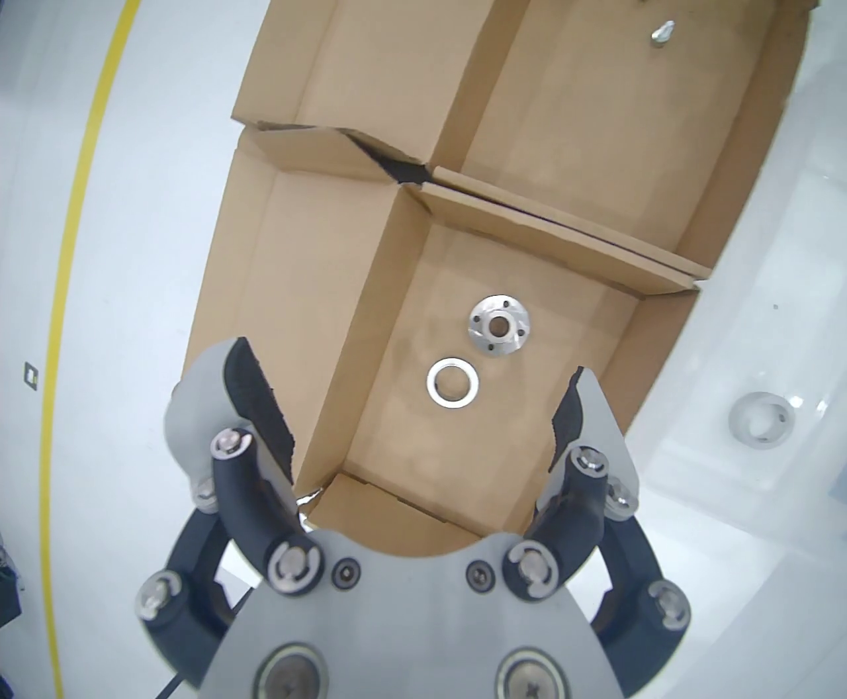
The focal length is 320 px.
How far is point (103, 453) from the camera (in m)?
1.414
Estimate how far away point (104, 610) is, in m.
1.637
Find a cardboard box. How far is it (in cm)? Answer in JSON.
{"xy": [415, 185], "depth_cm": 24.1}
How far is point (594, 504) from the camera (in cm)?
7.2
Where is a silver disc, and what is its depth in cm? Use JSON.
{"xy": [498, 324], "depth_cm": 29.7}
